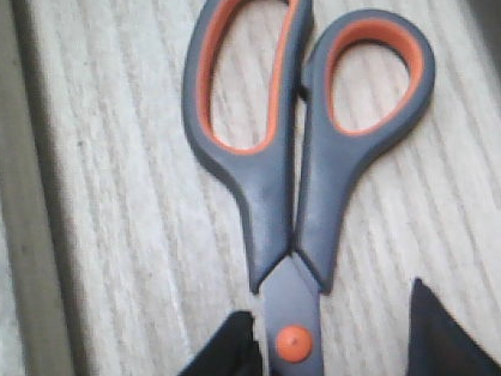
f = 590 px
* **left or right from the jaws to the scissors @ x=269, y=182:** left
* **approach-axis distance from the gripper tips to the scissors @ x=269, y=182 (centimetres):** 7
